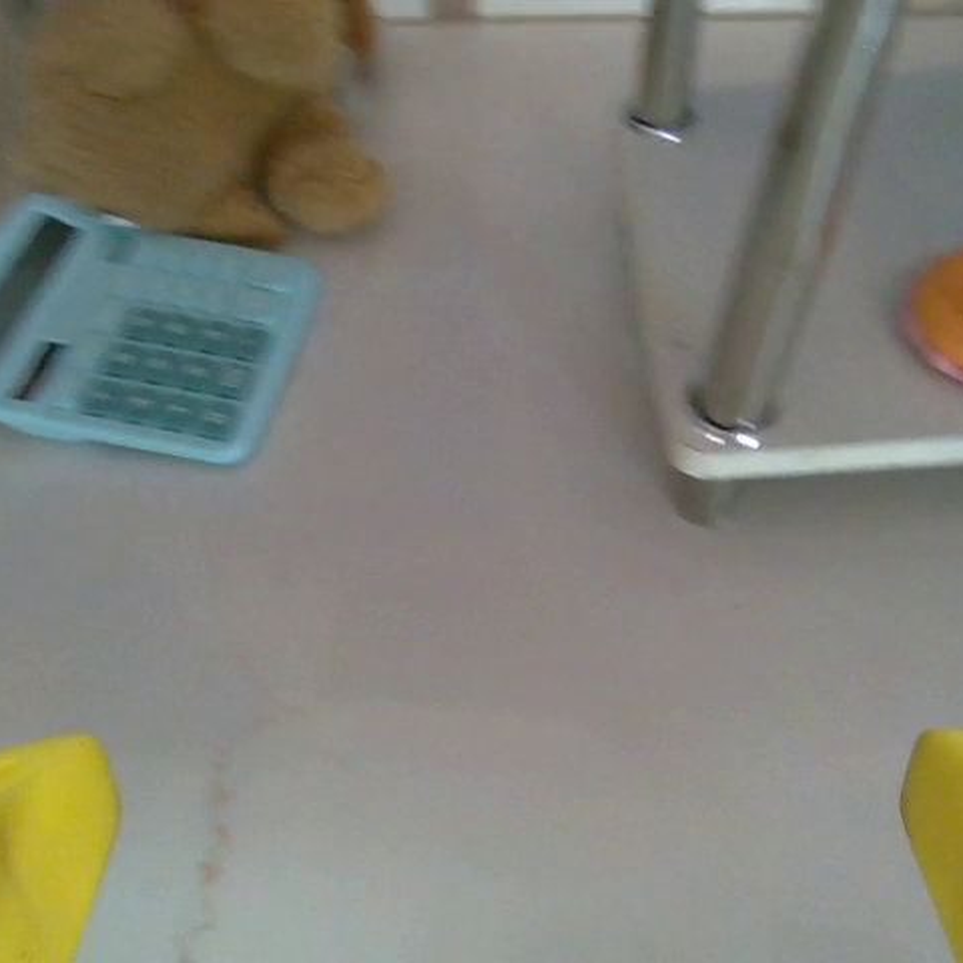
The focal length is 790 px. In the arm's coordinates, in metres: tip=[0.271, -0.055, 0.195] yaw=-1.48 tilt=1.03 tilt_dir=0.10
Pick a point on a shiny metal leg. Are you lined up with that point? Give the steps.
Shiny metal leg: at (789, 239)
Going straight down, the gripper lands at: (523, 911)
Error right in the picture ≈ 0.070 m
Error up in the picture ≈ 0.131 m
Picture right, in the arm's axes = (cos(yaw), sin(yaw)) = (cos(-1.48), sin(-1.48)) = (0.091, -0.996)
Picture up, in the arm's axes = (-sin(yaw), cos(yaw)) = (0.996, 0.091)
Move = error right × picture right + error up × picture up = 0.070 × (0.091, -0.996) + 0.131 × (0.996, 0.091) = (0.137, -0.058) m
Goal = tip + move = (0.271, -0.055) + (0.137, -0.058) = (0.408, -0.113) m
Length of the move = √(0.137² + (-0.058)²) = 0.149 m
Lined up (within 0.02 m)? 0.149 ≥ 0.02, so no
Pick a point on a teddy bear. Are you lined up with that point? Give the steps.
Teddy bear: at (183, 115)
Going straight down, the gripper lands at: (523, 911)
Error right in the picture ≈ -0.141 m
Error up in the picture ≈ 0.303 m
Picture right, in the arm's axes = (cos(yaw), sin(yaw)) = (cos(-1.48), sin(-1.48)) = (0.091, -0.996)
Picture up, in the arm's axes = (-sin(yaw), cos(yaw)) = (0.996, 0.091)
Move = error right × picture right + error up × picture up = -0.141 × (0.091, -0.996) + 0.303 × (0.996, 0.091) = (0.289, 0.168) m
Goal = tip + move = (0.271, -0.055) + (0.289, 0.168) = (0.560, 0.113) m
Length of the move = √(0.289² + 0.168²) = 0.334 m
Lined up (within 0.02 m)? 0.334 ≥ 0.02, so no
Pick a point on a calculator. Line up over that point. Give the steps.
Calculator: at (85, 326)
Going straight down, the gripper lands at: (523, 911)
Error right in the picture ≈ -0.192 m
Error up in the picture ≈ 0.232 m
Picture right, in the arm's axes = (cos(yaw), sin(yaw)) = (cos(-1.48), sin(-1.48)) = (0.091, -0.996)
Picture up, in the arm's axes = (-sin(yaw), cos(yaw)) = (0.996, 0.091)
Move = error right × picture right + error up × picture up = -0.192 × (0.091, -0.996) + 0.232 × (0.996, 0.091) = (0.214, 0.212) m
Goal = tip + move = (0.271, -0.055) + (0.214, 0.212) = (0.485, 0.157) m
Length of the move = √(0.214² + 0.212²) = 0.301 m
Lined up before moving (within 0.02 m)? 0.301 ≥ 0.02, so no
